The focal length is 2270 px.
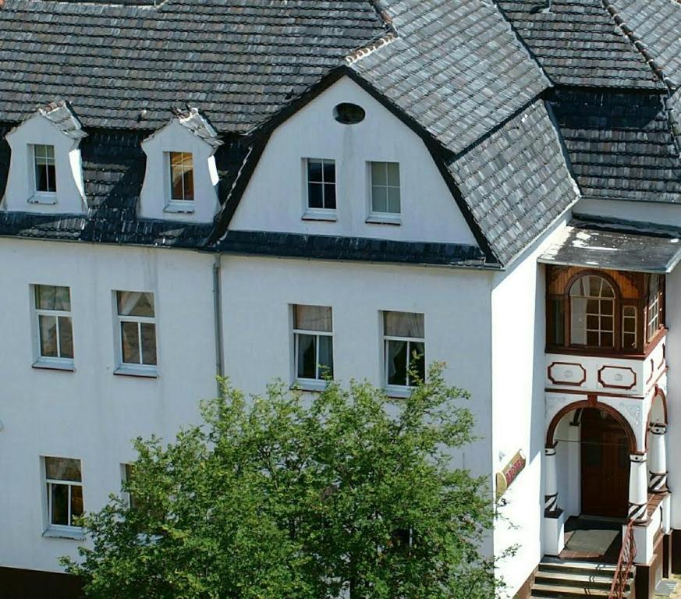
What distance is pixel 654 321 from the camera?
51.1 meters

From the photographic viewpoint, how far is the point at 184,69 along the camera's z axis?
165ft

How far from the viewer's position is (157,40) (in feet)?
167

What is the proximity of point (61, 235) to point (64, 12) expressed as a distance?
5803 millimetres

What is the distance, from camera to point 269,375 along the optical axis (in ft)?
161

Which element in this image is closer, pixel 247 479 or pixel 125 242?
pixel 247 479

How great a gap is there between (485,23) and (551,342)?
7.74 meters

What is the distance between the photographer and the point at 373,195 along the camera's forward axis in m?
47.6

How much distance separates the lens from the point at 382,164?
155ft

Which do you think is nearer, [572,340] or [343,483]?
[343,483]

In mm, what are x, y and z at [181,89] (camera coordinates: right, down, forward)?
(-3498, -4621, 49938)

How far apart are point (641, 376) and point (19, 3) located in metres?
16.7

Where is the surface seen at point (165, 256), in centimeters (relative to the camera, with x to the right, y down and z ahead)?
(-381, -93, 4950)

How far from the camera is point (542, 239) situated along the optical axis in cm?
4978

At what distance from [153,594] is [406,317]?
921 cm

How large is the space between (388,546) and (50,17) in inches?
661

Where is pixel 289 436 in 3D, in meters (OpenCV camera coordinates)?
(-0.95, 2.56, 42.56)

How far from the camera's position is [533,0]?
53.3 m

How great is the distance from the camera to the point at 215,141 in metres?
48.7

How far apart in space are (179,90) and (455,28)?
6.43 meters
